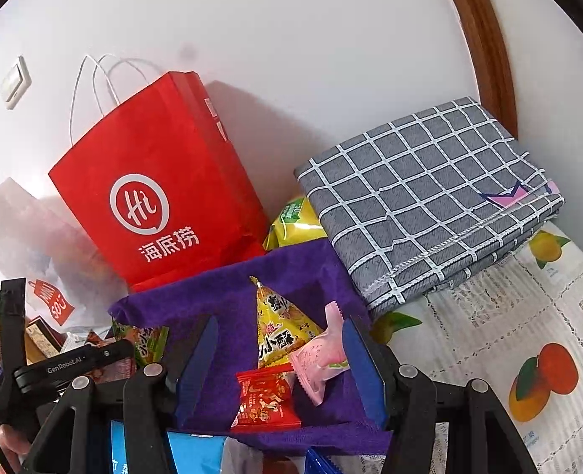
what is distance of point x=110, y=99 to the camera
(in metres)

0.287 m

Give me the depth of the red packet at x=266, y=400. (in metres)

0.163 m

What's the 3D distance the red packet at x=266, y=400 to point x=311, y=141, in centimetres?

34.1 cm

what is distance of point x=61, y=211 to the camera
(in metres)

0.310 m

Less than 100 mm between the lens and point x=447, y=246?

no

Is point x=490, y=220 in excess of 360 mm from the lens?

no

